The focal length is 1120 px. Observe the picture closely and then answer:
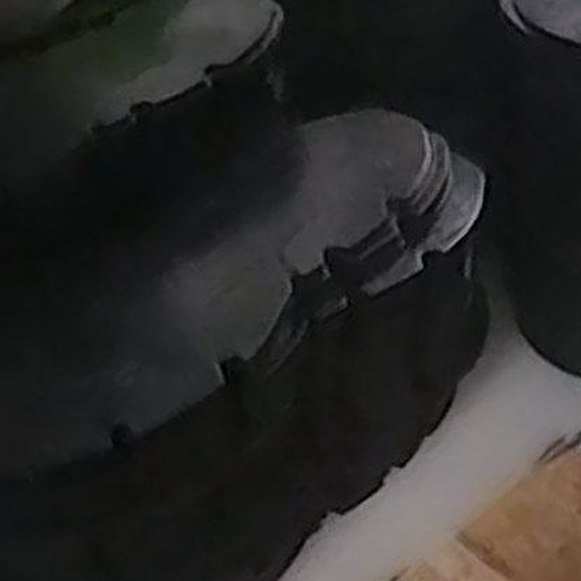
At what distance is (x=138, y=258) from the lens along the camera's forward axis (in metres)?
0.503

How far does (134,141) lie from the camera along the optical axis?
1.604 ft

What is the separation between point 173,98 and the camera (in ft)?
1.623

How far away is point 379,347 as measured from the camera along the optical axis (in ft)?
1.588

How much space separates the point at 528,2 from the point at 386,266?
15.4 cm

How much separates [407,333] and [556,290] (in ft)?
0.393

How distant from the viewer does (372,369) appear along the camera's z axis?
489 millimetres

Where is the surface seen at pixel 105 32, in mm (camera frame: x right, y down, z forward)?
(-88, -124, 544)

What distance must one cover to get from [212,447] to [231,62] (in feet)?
0.611

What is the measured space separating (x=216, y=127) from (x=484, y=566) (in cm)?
23.3

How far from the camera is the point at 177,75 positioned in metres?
0.500

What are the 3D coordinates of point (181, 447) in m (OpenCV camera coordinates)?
(-0.039, 0.057, 0.409)

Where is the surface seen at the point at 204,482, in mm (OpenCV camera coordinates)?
(-32, 72, 422)

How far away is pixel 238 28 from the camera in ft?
1.749

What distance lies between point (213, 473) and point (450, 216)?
6.13 inches

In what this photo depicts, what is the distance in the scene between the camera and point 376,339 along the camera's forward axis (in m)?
0.479

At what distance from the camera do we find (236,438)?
416 mm

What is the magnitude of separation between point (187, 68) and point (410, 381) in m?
0.174
